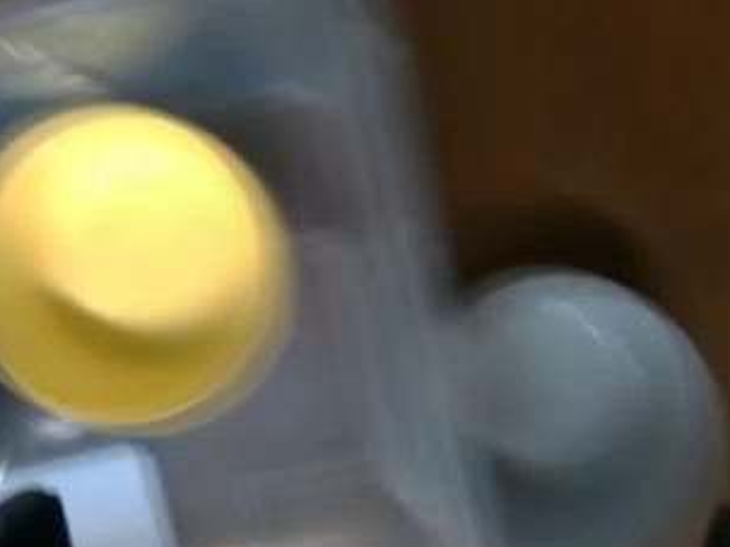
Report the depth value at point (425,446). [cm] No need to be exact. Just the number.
36
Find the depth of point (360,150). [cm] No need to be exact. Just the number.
35
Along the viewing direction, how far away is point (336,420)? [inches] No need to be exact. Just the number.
14
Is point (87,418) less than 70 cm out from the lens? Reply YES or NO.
YES
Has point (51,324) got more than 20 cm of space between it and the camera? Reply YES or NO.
YES
